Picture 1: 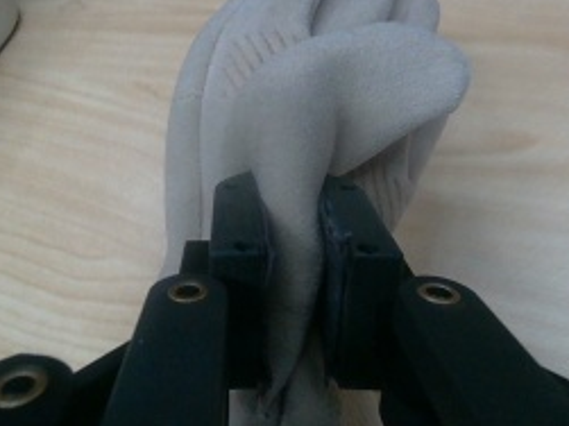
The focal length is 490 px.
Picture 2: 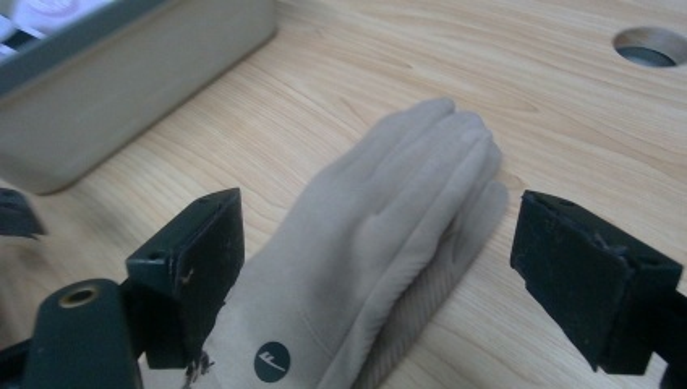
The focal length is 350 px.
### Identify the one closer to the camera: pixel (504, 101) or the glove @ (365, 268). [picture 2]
The nearer one is the glove @ (365, 268).

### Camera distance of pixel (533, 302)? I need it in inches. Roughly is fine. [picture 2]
7 in from the camera.

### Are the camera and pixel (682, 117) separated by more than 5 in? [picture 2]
yes

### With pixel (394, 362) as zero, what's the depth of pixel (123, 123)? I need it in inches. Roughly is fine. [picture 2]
Close to 4 in.

